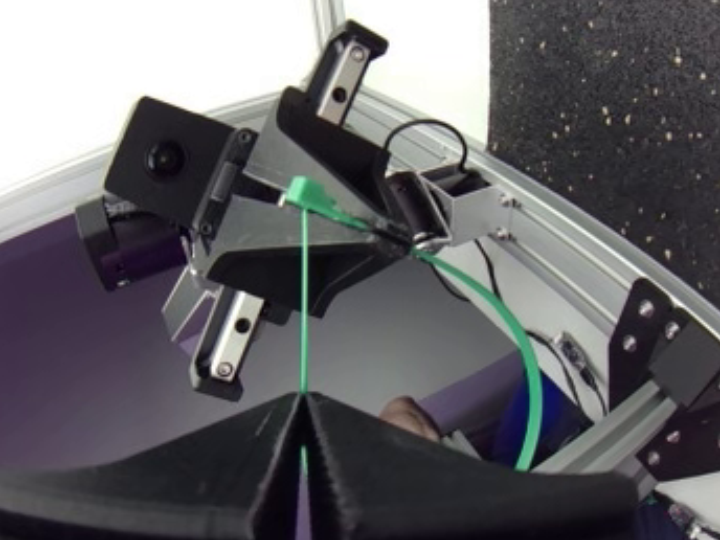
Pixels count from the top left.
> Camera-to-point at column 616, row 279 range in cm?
35.6 cm
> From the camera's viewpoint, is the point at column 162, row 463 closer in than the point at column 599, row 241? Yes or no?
yes
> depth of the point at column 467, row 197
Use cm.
44.8 cm
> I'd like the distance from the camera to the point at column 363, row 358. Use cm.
169.9 cm
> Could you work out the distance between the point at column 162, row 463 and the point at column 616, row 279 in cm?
38.7 cm
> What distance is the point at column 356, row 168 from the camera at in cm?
17.1 cm
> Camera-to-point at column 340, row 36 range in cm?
18.0 cm
